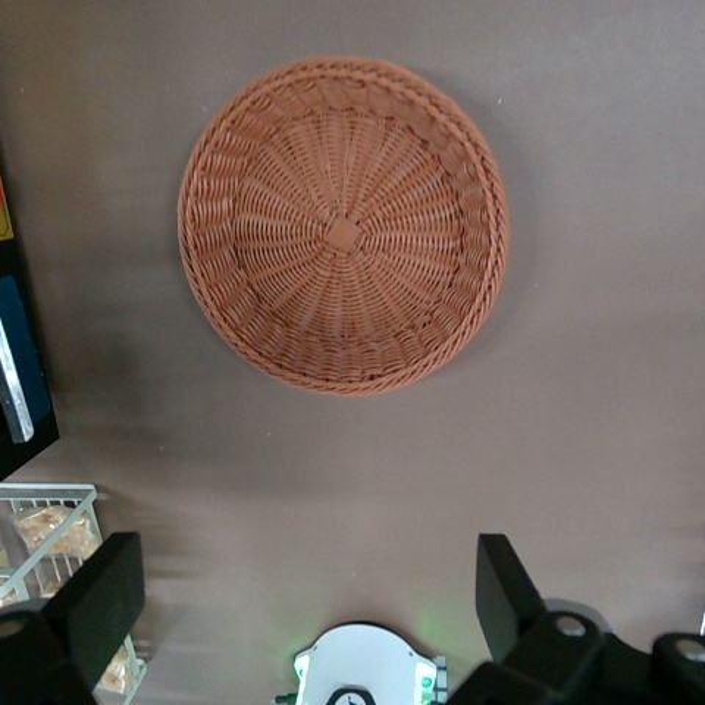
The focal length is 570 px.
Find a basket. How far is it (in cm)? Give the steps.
Pixel: (344, 212)
Opposite edges: (343, 58), (343, 394)
Span in pixels = 394 - 58 = 336 px
Actual span ≈ 28.8 cm
Depth = focal length · actual span / span in pixels = 570 · 28.8 / 336 = 48.9 cm
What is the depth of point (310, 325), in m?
0.574
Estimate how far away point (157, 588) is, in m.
0.758
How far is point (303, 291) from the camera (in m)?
0.561
